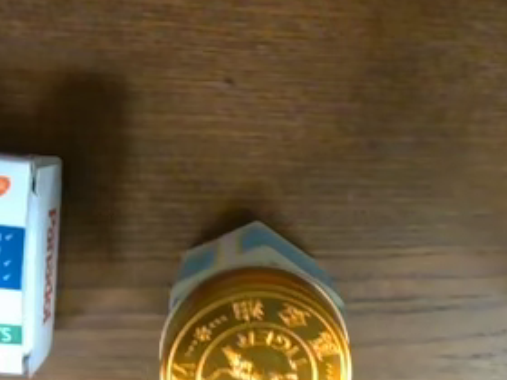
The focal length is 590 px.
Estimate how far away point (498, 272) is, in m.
0.176
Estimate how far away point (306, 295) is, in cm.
11.7
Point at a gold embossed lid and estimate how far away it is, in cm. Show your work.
Pixel: (254, 368)
Opposite edges: (162, 363), (350, 363)
Apparent size = 350 - 162 = 188 px
Actual size ≈ 3.7 cm
Distance from the camera = focal length * actual size / apparent size = 590 * 3.7 / 188 = 11.6 cm
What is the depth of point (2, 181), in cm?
12.6
